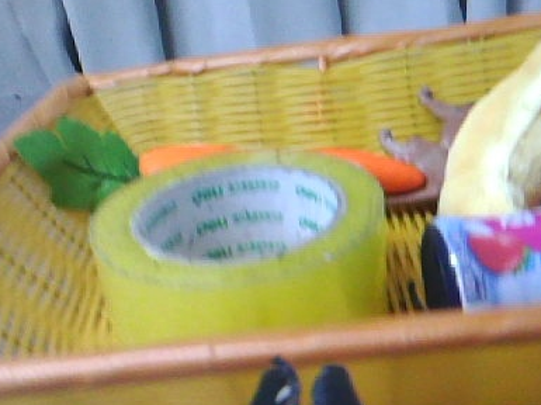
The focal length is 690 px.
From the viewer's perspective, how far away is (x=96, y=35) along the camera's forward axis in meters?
0.62

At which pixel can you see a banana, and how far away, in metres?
(531, 111), 0.300 metres

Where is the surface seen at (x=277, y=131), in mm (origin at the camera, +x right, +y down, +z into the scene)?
(4, -43, 417)

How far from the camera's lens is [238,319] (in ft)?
0.71

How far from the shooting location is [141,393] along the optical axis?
0.18 m

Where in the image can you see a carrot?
(374,168)

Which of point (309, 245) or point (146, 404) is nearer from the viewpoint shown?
point (146, 404)

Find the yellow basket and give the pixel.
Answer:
[266, 360]

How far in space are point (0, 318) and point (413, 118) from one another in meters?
0.26

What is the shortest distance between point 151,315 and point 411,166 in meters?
0.17

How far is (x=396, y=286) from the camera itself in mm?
297

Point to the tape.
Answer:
(239, 253)

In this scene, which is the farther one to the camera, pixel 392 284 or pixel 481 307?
pixel 392 284

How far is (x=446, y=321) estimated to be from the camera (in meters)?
0.16

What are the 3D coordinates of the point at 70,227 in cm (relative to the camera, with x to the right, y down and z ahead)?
(-9.7, 1.2, 34.0)

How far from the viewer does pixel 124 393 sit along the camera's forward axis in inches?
7.08

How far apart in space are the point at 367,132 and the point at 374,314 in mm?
187

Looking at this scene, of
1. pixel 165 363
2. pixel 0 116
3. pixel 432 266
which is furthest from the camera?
pixel 0 116

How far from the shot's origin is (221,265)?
0.740 ft

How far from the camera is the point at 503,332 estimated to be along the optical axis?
0.16 metres

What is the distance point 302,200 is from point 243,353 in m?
0.14
